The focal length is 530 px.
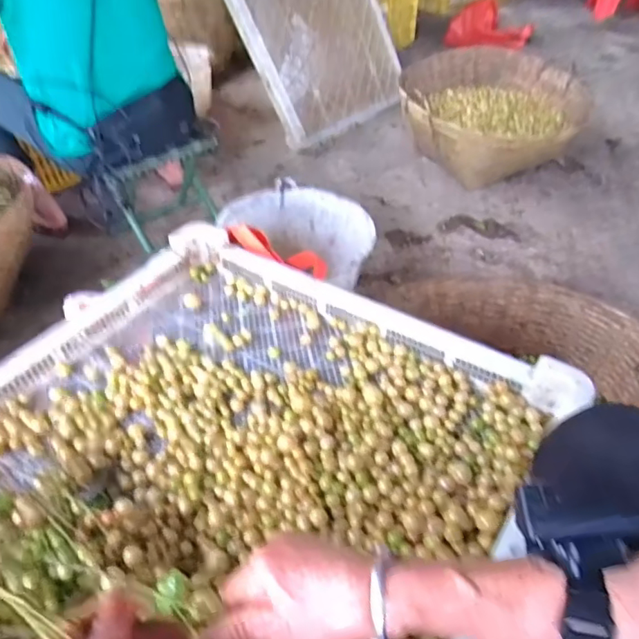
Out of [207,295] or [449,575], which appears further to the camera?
[207,295]

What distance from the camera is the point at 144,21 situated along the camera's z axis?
1.048m

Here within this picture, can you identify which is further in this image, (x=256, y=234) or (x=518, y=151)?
(x=518, y=151)

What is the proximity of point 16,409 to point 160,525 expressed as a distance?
0.252 meters

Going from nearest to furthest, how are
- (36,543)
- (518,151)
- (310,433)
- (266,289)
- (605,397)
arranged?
(36,543) < (310,433) < (266,289) < (605,397) < (518,151)

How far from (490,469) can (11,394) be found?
0.535 m

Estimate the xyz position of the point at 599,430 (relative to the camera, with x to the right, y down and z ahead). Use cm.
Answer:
(20.0, 7.9, 37.9)

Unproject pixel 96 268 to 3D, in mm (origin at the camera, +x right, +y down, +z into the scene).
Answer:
(-528, -120, 1260)

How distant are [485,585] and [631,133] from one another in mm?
1604

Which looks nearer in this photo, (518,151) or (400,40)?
(518,151)

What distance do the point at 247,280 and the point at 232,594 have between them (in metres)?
0.484

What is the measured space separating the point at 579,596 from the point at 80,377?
0.575 m

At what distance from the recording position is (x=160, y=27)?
1.084m

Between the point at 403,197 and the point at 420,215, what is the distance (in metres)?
0.062

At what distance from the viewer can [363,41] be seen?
163.9 centimetres

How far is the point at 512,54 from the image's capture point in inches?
58.71

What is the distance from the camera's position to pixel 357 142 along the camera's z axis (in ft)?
5.477

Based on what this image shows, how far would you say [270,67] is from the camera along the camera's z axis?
1.473 m

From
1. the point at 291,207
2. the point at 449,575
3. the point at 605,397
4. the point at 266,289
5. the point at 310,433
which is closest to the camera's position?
the point at 449,575

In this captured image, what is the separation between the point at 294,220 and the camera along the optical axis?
1120 mm

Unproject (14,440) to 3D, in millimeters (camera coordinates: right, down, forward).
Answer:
(-329, 131, 573)

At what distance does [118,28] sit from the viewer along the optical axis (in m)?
0.999

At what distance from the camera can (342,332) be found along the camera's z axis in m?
0.682
